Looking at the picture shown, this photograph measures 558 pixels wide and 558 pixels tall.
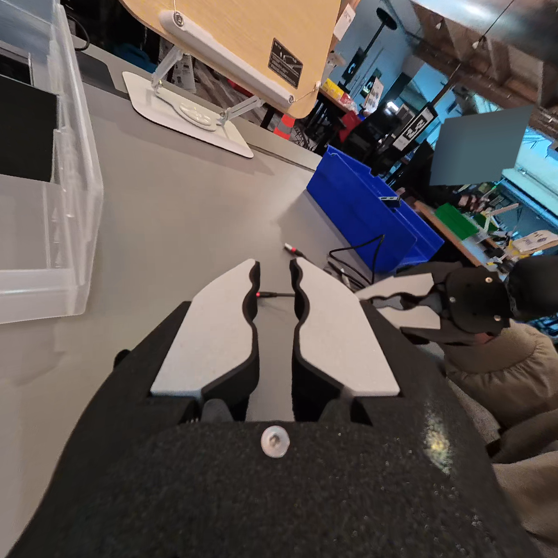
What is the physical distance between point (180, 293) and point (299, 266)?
13.7 cm

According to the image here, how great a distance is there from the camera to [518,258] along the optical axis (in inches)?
81.28

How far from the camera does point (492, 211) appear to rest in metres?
2.406

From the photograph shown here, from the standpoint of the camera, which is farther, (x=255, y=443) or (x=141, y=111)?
(x=141, y=111)

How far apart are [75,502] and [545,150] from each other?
304.40 inches

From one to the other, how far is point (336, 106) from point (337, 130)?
31.6 cm

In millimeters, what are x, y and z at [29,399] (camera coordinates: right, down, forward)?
(-131, 63, 123)

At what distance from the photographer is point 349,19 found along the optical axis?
4.479 metres

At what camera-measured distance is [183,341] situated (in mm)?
76

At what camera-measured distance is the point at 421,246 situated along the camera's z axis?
570 millimetres

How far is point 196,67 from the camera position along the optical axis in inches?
128.69

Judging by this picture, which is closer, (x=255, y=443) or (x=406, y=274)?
(x=255, y=443)

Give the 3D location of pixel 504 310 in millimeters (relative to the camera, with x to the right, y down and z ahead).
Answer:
(233, 32, 242)

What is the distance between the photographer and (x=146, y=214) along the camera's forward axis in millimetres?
244

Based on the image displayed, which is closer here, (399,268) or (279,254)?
(279,254)

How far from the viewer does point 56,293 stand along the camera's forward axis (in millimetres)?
121

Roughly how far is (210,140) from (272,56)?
16.4 centimetres

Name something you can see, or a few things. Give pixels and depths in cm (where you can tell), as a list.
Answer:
- clear plastic box (69,181)
- white stand (193,117): 43.5 cm
- grey table (181,211): 27.6 cm
- blue bin (362,211): 46.3 cm
- red-ringed plug (265,294): 25.8 cm
